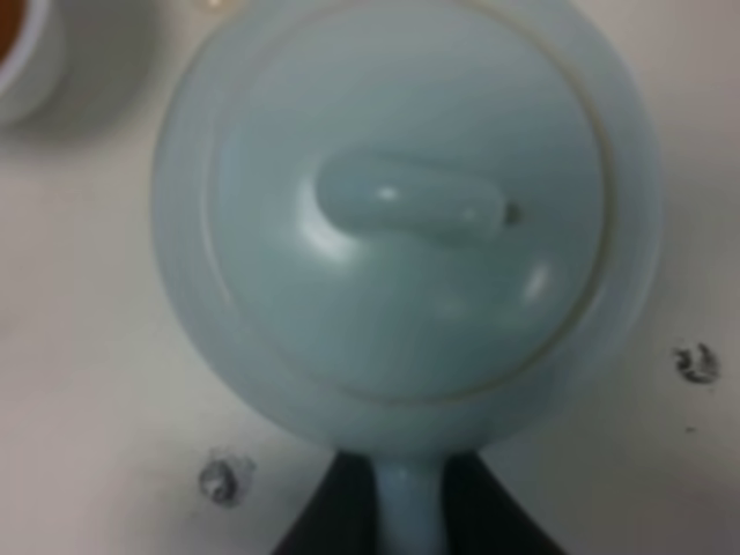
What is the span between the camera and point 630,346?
0.159 metres

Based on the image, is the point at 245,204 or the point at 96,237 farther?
the point at 96,237

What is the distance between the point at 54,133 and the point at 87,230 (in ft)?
0.075

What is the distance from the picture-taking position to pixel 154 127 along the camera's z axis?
158 millimetres

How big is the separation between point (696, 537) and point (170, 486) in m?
0.116

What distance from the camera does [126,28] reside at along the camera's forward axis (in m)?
0.159

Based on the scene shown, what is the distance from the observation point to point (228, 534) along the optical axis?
155 millimetres

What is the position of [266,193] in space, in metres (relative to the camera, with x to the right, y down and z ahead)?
(-0.019, -0.015, 0.125)

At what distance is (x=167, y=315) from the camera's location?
0.157 metres

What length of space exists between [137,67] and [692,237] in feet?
0.427

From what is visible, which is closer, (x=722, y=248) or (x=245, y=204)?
(x=245, y=204)

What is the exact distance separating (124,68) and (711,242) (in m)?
0.137

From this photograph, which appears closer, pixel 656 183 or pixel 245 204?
pixel 245 204

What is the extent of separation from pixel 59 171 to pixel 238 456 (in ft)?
0.245

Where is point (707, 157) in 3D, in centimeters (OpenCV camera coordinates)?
(7.6, -2.7, 16.1)

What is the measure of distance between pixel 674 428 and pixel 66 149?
0.149 meters

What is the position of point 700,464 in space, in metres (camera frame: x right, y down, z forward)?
(0.073, 0.041, 0.158)

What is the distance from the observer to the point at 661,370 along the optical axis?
15.9 cm

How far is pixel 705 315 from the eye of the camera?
0.159 metres

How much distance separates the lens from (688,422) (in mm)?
158

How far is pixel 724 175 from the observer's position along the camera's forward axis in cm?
16.1
